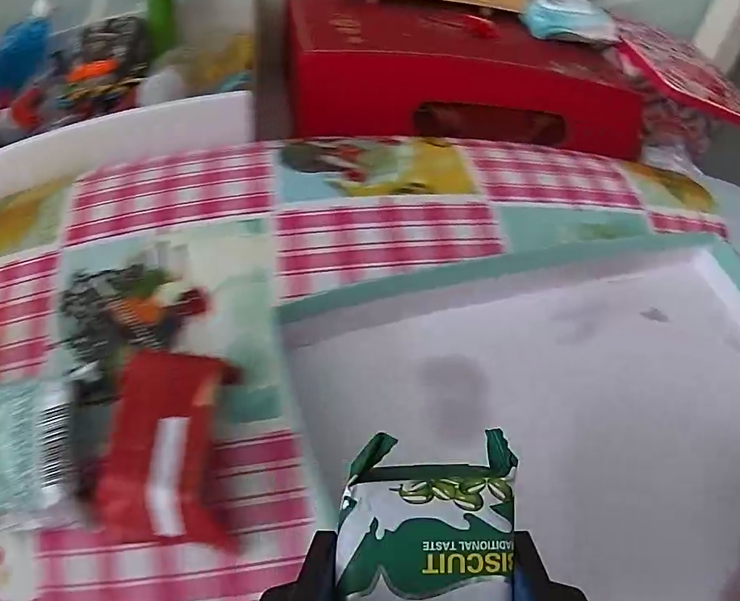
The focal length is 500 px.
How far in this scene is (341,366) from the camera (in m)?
0.22

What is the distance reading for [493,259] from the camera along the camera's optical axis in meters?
0.23

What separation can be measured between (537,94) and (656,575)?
0.39 m

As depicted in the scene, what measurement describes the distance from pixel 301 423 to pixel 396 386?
0.148ft

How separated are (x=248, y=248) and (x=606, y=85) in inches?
14.52

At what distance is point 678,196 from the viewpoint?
331 millimetres

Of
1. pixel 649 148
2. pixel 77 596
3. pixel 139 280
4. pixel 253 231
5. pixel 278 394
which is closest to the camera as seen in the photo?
pixel 77 596

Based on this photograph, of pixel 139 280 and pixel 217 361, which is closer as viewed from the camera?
pixel 217 361

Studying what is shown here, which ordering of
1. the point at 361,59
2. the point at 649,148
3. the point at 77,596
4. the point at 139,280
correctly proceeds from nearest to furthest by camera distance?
the point at 77,596 → the point at 139,280 → the point at 361,59 → the point at 649,148

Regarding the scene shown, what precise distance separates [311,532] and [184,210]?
0.19m

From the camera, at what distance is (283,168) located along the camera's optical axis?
0.951ft

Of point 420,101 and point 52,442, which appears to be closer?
point 52,442

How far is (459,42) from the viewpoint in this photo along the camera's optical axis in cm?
40.8

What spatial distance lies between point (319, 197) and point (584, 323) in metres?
0.16

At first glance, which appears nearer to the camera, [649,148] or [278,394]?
[278,394]

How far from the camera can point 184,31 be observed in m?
0.51

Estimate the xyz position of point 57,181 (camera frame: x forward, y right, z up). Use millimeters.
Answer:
(283, -210, 93)

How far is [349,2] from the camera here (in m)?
0.46

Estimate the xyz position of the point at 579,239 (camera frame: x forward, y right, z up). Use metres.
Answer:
(0.287, 0.127, 0.042)

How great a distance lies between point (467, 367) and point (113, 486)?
0.16 metres

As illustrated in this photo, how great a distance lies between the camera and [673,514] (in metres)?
0.18

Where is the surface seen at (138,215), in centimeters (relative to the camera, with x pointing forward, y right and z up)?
(26.1, -13.1, 5.4)

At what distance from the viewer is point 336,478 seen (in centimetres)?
18.7
